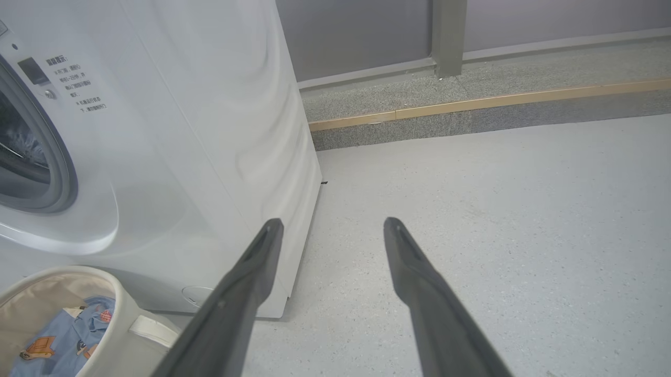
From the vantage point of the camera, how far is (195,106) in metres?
0.286

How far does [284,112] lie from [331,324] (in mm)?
422

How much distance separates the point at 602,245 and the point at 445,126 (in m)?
0.519

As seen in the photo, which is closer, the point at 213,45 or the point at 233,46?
the point at 213,45

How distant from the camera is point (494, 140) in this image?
79.8 cm

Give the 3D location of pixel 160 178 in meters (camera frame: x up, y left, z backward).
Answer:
(0.009, 0.176, -0.261)

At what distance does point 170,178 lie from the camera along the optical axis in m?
0.260

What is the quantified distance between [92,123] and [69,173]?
13.9cm

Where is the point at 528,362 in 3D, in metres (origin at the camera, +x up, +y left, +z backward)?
(-0.254, -0.284, -0.356)

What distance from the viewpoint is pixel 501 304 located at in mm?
427

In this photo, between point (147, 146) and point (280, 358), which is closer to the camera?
point (147, 146)

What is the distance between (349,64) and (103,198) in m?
1.026

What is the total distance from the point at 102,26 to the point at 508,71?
1.115 m

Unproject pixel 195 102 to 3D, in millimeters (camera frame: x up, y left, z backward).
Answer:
(95, 154, -287)

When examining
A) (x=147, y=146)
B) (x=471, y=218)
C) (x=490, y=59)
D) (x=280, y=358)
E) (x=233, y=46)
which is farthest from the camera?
(x=490, y=59)

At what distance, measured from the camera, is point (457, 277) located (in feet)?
1.577

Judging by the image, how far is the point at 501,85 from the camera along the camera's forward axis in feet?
2.732

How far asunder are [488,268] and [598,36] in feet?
3.505

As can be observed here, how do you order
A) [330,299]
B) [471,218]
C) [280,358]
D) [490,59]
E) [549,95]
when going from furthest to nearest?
[490,59]
[549,95]
[471,218]
[330,299]
[280,358]

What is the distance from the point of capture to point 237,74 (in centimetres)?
37.3

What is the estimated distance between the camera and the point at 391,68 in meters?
1.058

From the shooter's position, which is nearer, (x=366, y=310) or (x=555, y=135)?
(x=366, y=310)

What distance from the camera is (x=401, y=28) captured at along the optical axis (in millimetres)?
1014
